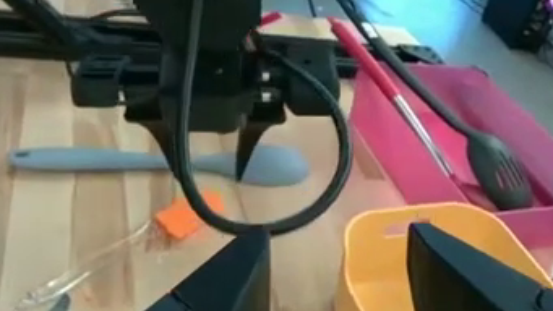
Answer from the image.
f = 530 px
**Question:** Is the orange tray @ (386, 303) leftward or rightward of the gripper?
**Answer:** right

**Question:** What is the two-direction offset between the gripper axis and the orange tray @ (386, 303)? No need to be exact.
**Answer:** right: 0.06 m, then down: 0.20 m

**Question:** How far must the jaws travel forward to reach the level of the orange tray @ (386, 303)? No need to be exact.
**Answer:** 0.26 m

